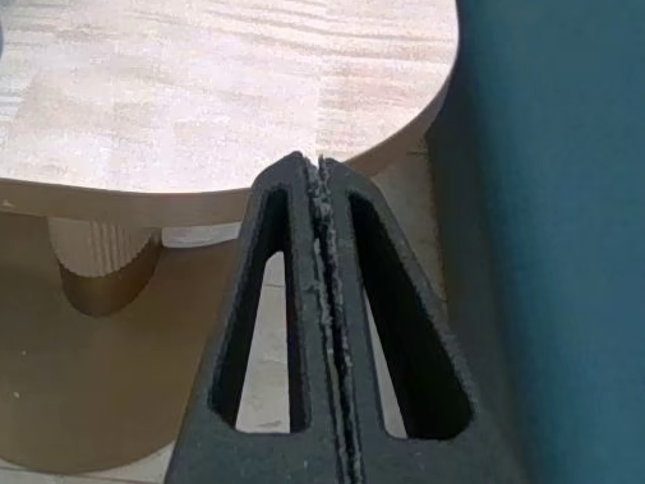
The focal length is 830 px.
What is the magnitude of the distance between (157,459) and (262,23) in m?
0.751

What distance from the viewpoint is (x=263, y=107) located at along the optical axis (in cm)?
36.6

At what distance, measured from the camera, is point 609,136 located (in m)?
0.874

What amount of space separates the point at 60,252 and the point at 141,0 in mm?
729

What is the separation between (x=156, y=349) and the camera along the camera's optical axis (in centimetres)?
112.2

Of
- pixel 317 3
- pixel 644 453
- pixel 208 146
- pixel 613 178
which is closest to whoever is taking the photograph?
pixel 208 146

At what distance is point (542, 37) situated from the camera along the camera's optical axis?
0.982 meters

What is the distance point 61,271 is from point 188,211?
863 mm

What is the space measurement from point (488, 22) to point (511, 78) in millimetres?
112

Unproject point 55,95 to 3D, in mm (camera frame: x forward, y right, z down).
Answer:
(357, -120, -66)

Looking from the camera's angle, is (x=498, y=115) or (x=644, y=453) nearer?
(x=644, y=453)

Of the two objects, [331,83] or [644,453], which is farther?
[644,453]

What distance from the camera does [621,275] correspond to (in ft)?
2.452

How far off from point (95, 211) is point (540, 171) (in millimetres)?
587

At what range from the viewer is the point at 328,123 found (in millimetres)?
364

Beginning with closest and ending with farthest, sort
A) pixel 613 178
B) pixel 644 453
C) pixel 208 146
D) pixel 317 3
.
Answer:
1. pixel 208 146
2. pixel 317 3
3. pixel 644 453
4. pixel 613 178

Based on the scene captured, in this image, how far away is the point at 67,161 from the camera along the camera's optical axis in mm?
329

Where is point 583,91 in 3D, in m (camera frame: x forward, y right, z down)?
(0.920, 0.278, -0.164)

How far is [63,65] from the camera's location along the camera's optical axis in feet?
1.216

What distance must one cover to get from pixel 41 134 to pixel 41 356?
2.721 ft

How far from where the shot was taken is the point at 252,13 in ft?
1.366

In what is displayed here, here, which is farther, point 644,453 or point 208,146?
point 644,453

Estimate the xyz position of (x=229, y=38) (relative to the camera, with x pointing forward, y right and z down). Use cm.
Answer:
(39.8, -4.6, -9.9)
